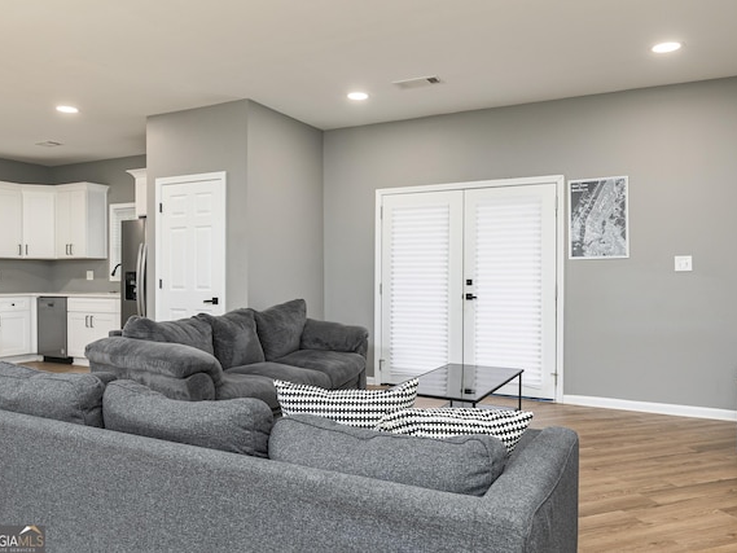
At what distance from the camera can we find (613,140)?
4758mm

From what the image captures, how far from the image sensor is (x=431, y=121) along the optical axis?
5.50 metres

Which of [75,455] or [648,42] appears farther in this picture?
[648,42]

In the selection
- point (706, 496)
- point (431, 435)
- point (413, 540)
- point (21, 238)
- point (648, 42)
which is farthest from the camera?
point (21, 238)

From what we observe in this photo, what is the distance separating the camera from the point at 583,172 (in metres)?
4.87

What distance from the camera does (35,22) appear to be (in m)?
3.47

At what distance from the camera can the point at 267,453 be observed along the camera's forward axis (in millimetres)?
1507

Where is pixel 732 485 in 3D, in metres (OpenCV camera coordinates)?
(1.97, 1.13, 3.02)

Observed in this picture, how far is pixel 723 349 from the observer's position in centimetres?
440

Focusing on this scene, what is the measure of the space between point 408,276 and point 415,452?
438cm

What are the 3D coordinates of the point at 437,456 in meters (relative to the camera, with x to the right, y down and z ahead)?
(0.15, 0.39, 1.23)

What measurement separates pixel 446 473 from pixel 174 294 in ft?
15.1

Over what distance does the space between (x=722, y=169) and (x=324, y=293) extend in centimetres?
379

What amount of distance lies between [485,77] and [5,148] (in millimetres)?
5900

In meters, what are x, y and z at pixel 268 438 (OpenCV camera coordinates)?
(-0.27, 0.43, 1.51)

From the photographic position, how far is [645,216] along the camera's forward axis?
15.2 ft

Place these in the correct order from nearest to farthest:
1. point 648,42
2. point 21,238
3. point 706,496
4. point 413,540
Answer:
point 413,540 < point 706,496 < point 648,42 < point 21,238

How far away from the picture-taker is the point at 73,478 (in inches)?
62.0

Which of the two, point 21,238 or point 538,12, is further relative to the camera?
point 21,238

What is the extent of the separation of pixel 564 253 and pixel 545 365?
3.32 ft

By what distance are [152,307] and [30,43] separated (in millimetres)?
2531

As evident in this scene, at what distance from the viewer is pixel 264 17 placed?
3389 millimetres

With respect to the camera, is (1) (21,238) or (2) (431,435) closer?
(2) (431,435)
